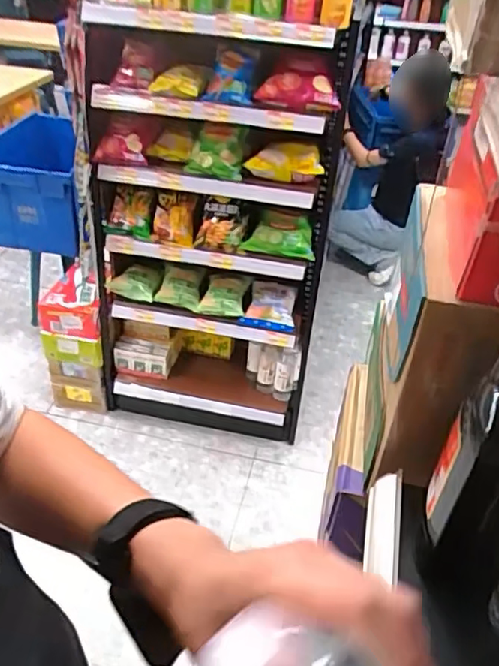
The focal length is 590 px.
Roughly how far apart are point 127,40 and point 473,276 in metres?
1.36

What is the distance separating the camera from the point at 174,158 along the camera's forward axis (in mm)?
1628

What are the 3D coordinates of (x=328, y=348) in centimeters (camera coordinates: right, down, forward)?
(34.1, 7.0, 255.0)

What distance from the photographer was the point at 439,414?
530mm

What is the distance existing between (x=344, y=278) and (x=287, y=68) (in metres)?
1.56

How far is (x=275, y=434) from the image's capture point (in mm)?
1979

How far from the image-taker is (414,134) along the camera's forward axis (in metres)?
2.40

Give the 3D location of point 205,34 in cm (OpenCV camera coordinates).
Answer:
(-10.5, -70.3, 140.8)

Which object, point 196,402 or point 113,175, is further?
point 196,402

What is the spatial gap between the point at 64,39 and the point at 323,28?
2.207 feet

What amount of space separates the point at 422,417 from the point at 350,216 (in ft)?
8.10

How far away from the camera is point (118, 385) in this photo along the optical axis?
1975 mm

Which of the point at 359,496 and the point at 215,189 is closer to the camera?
the point at 359,496

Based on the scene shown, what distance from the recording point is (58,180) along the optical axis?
6.240ft

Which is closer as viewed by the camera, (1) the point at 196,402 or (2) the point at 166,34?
(2) the point at 166,34

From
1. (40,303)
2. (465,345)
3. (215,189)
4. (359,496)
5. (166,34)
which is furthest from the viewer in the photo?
(40,303)

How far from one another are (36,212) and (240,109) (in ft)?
2.94

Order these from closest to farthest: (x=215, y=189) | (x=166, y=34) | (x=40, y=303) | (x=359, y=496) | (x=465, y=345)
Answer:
(x=465, y=345)
(x=359, y=496)
(x=166, y=34)
(x=215, y=189)
(x=40, y=303)

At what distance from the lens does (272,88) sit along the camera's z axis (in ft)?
4.76

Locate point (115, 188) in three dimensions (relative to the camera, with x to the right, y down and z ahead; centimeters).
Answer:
(-39.2, -42.1, 171.9)

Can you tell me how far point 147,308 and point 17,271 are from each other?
1.07 meters

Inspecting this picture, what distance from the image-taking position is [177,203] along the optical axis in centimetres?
170.1

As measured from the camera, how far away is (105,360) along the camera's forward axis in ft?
6.45
